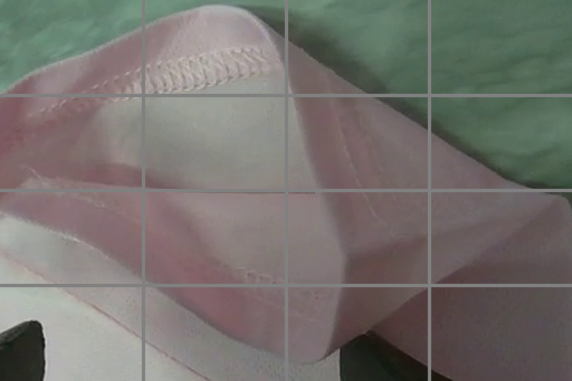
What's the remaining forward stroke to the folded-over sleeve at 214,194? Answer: Approx. 0.032 metres
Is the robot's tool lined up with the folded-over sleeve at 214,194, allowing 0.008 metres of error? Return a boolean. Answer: False
